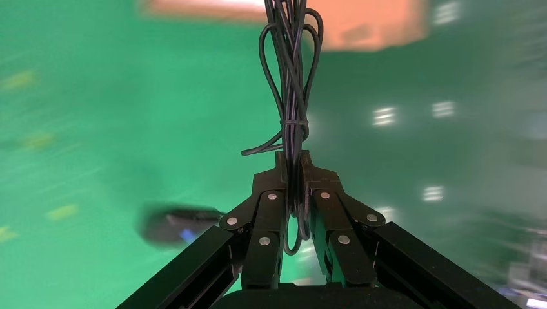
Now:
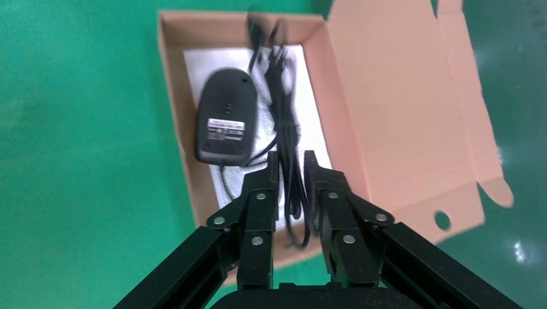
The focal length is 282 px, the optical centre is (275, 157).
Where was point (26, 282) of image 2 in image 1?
out of view
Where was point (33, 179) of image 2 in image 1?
out of view
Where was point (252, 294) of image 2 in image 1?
on the gripper
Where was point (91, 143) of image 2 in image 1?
out of view
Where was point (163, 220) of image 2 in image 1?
out of view
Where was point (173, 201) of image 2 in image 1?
out of view
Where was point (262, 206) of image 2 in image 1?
on the gripper
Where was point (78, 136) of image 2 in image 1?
out of view
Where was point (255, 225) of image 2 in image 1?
on the gripper
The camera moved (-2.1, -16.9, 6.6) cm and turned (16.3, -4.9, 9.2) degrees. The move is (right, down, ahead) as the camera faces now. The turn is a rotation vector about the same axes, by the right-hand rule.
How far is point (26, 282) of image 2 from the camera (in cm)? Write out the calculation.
Match in image 1: out of view, so can't triangulate
Depth by eye ≈ 24.7 cm
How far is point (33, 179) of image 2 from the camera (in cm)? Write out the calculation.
Match in image 1: out of view, so can't triangulate
Depth by eye ≈ 25.9 cm
